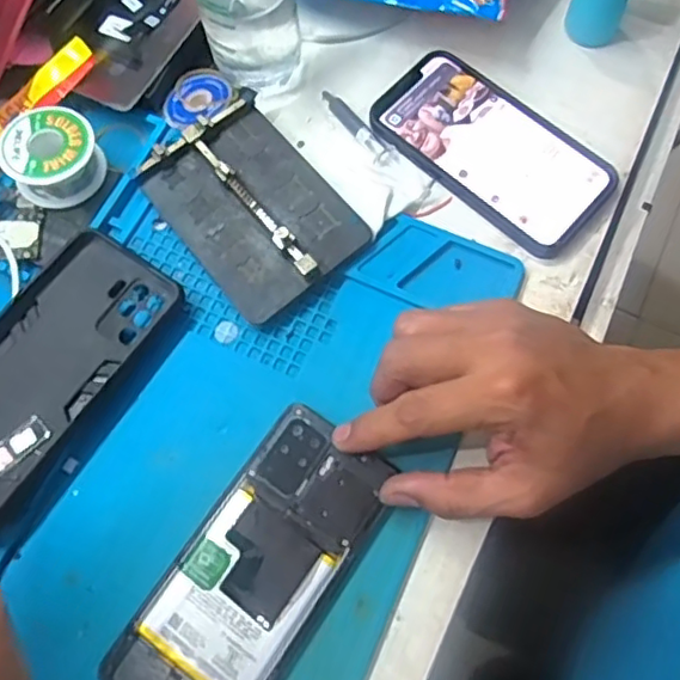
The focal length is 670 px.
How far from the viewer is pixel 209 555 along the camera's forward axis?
0.349 meters

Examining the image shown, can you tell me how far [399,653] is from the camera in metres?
0.342

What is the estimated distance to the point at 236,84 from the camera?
17.19 inches

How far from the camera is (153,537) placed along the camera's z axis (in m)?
0.360

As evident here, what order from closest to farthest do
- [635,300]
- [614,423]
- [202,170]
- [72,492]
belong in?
1. [614,423]
2. [72,492]
3. [202,170]
4. [635,300]

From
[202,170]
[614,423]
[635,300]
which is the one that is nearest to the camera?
[614,423]

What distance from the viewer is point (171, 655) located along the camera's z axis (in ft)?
1.106

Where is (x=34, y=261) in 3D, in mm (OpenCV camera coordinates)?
(-181, -49, 404)

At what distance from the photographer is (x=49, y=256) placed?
0.406m

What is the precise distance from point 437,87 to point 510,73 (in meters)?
0.052

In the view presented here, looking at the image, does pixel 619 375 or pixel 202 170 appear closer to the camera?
pixel 619 375

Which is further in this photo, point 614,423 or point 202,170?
point 202,170

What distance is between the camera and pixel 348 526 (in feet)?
1.149

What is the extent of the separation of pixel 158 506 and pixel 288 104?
263 millimetres

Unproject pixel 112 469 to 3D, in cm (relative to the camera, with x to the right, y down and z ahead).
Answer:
(-12.0, 6.6, 37.2)

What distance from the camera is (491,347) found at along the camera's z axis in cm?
31.3

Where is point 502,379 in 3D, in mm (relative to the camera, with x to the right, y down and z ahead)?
(74, 16, 305)

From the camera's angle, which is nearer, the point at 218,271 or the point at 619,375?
the point at 619,375

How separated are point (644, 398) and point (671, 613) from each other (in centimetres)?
11.7

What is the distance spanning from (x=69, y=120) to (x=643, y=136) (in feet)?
1.182

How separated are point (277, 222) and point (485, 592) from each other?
0.345 metres

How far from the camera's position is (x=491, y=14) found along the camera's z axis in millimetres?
405

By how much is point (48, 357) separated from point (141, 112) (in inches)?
6.68
